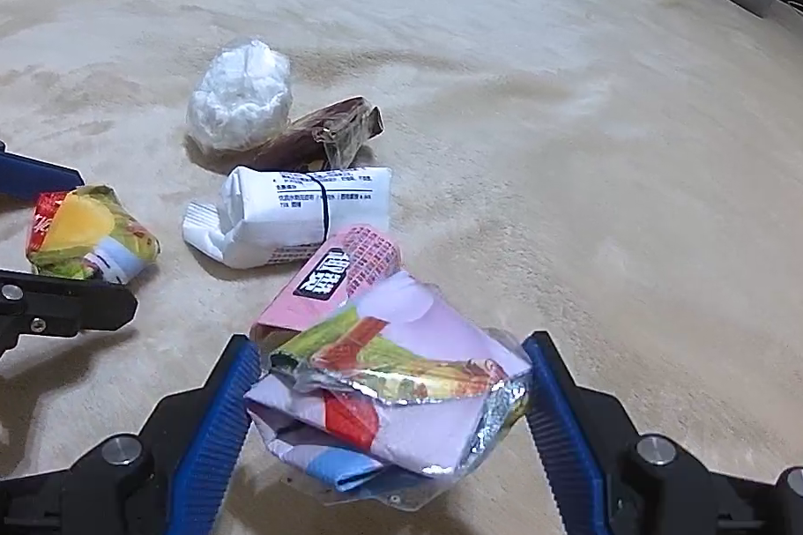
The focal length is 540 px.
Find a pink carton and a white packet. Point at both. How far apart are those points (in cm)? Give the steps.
Pink carton: at (354, 258), depth: about 18.6 cm
White packet: at (271, 219), depth: about 19.5 cm
Difference in the image plane: about 3.4 cm
Depth difference = 19.5 - 18.6 = 0.9 cm
Distance = sqrt(difference in the image plane^2 + depth difference^2) = sqrt(3.4^2 + 0.9^2) = 3.5 cm
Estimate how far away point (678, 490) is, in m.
0.063
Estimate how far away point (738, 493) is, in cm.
6.4
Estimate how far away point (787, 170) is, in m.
0.362
